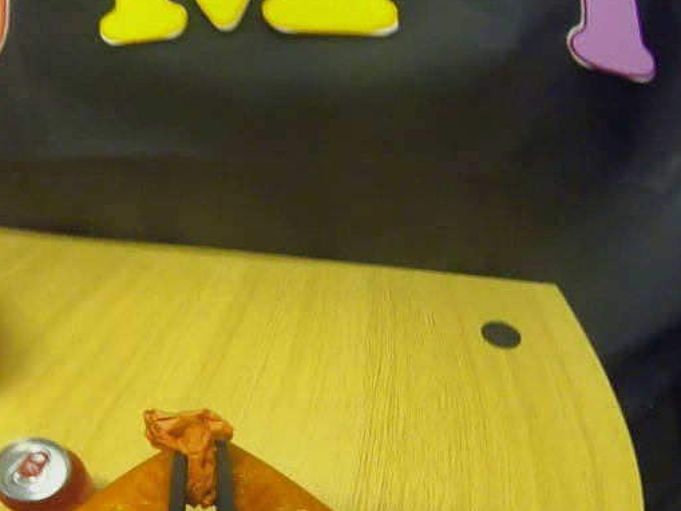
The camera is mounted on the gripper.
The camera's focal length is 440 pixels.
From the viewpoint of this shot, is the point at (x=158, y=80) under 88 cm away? Yes.
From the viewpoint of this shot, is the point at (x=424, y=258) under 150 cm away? Yes.
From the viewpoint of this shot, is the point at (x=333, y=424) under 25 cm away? No.
